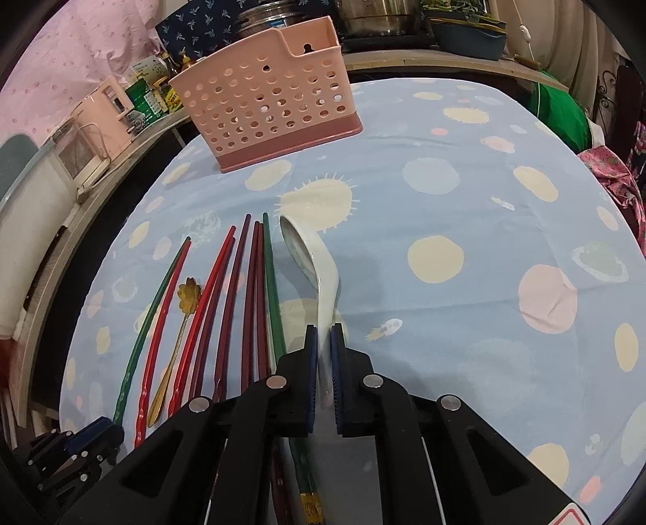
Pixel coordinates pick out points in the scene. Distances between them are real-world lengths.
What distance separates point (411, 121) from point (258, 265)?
23.5 centimetres

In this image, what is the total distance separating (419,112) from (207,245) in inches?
11.40

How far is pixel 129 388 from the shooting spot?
0.474 ft

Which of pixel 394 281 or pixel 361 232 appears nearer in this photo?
pixel 394 281

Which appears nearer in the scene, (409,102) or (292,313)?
(292,313)

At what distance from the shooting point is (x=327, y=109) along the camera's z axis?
0.738 ft

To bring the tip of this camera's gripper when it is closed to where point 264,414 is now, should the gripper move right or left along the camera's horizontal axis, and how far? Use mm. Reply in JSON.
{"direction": "left", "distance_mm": 18}

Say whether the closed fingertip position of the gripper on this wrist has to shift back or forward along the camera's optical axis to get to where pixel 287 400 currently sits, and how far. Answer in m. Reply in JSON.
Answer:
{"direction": "back", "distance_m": 0.058}

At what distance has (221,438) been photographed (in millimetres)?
59

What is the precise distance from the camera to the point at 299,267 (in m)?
0.16

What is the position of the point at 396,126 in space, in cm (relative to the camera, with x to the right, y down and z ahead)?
(8.1, -16.3, 23.9)

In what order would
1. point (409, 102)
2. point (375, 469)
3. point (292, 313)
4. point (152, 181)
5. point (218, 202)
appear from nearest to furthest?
point (375, 469) < point (292, 313) < point (218, 202) < point (409, 102) < point (152, 181)

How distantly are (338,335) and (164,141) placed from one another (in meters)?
0.71

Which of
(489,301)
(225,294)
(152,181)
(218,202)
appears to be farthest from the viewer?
(152,181)

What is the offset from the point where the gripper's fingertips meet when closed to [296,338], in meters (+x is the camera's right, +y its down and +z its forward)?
(-0.017, 0.002, 0.009)

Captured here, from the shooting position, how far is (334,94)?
21.2 centimetres

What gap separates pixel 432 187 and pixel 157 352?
0.25 m

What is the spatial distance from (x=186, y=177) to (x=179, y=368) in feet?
0.98

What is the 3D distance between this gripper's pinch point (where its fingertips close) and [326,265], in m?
0.04

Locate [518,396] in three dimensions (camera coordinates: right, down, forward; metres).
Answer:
(0.097, 0.062, 0.085)

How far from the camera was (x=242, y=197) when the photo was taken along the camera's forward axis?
0.23 m

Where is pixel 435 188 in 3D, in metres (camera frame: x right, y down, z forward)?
(0.085, -0.063, 0.170)

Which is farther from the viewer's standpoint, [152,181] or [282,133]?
[152,181]

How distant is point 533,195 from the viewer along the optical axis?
143 mm

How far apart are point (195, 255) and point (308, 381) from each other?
0.17 metres

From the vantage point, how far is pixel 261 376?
0.13 meters

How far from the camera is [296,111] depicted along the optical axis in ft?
0.73
